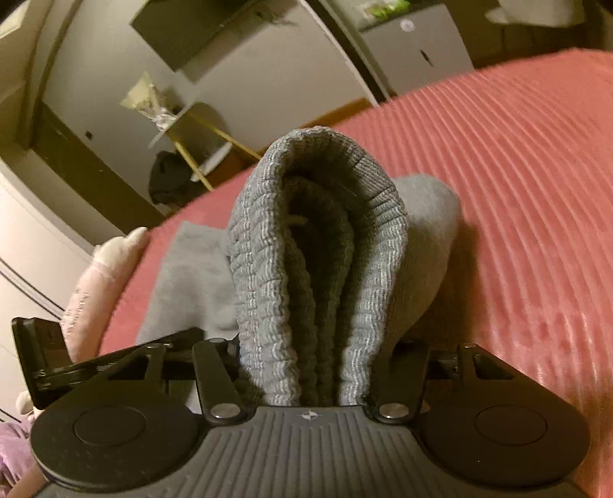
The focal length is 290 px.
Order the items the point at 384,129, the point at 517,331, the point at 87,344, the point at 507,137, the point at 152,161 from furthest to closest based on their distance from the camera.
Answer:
the point at 152,161, the point at 87,344, the point at 384,129, the point at 507,137, the point at 517,331

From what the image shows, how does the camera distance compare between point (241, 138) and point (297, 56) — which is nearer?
point (297, 56)

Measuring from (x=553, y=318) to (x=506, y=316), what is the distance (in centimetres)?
3.6

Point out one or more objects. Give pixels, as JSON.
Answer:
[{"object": "thick ribbed waistband", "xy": [317, 237]}]

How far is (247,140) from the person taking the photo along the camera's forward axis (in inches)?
76.51

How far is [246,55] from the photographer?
1.42 m

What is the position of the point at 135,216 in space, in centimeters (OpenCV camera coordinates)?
(-192.9, -49.2, 272.1)

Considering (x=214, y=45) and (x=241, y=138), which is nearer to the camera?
(x=214, y=45)

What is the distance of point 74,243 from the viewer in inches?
55.18

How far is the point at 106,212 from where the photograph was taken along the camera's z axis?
2777 mm

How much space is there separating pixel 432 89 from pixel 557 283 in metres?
0.38

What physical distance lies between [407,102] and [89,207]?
3681 millimetres

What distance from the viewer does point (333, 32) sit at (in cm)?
105.3

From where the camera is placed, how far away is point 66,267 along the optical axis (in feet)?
4.35

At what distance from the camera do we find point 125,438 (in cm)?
4.1

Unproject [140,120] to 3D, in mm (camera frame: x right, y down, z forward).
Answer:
(-1372, -1130, 1818)

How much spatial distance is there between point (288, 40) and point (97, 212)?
2.91m

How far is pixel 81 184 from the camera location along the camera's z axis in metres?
2.43
